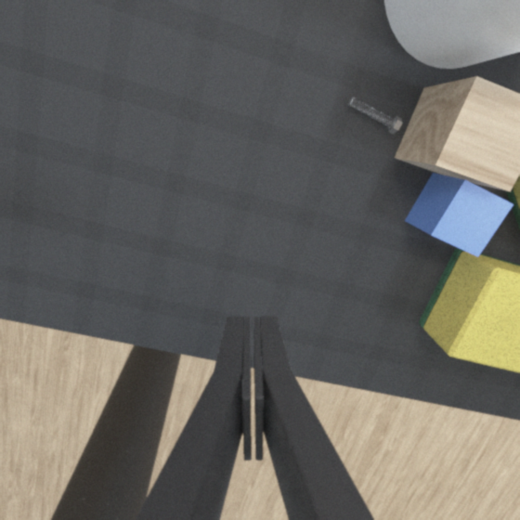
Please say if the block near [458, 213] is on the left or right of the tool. right
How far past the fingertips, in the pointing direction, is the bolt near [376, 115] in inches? 4.2
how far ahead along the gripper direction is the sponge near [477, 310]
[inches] 2.7
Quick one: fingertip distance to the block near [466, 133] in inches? 5.3
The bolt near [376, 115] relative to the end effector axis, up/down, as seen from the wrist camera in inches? 2.8 up
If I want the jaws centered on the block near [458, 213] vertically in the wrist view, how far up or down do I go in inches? 0.9 up
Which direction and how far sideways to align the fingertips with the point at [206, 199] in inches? 1.0 to the left
